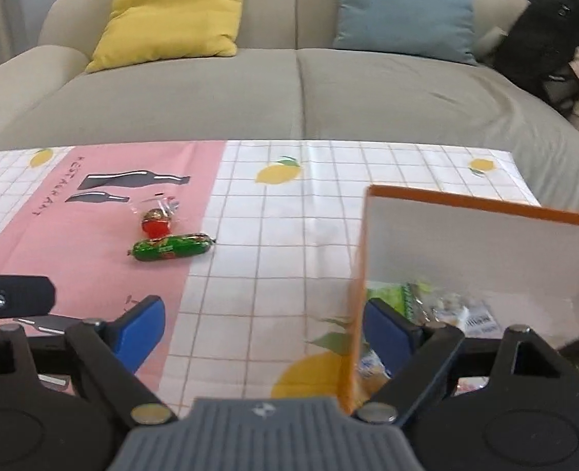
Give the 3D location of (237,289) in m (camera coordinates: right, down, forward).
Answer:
(-0.051, 0.053, 0.375)

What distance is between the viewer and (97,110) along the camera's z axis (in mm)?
725

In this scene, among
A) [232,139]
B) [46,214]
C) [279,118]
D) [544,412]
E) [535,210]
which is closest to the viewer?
[544,412]

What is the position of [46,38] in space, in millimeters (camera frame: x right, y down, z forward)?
(-904, -727, 1088)

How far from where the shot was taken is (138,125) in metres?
0.667

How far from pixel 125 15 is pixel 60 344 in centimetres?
118.6

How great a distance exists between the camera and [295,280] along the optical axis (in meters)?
0.384

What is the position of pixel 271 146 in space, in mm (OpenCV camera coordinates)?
(-29, -141, 600)

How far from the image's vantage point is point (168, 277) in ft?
1.254

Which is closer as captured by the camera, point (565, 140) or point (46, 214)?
point (46, 214)

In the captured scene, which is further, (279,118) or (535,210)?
(279,118)

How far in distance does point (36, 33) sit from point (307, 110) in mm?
1412

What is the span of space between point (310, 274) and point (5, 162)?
0.613m

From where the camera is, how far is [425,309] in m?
0.314

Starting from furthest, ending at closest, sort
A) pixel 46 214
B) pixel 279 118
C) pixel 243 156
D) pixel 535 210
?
1. pixel 279 118
2. pixel 243 156
3. pixel 46 214
4. pixel 535 210

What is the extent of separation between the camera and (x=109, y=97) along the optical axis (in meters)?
0.767

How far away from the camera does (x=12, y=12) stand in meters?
1.930

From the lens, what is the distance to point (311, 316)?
1.152 feet

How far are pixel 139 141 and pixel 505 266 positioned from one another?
0.591 metres

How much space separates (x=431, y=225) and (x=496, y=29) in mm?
1024

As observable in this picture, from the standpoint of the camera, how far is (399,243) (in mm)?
338

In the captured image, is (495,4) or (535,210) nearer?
(535,210)

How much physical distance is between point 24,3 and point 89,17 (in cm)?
52.4
